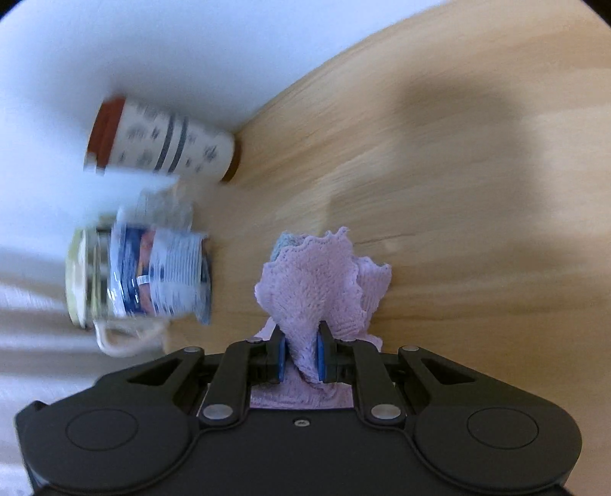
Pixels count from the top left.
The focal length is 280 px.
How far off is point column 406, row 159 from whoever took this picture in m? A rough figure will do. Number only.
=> 0.18
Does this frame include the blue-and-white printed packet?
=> Yes
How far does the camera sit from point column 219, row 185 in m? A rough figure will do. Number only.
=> 0.38
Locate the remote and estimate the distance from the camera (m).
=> Not in frame
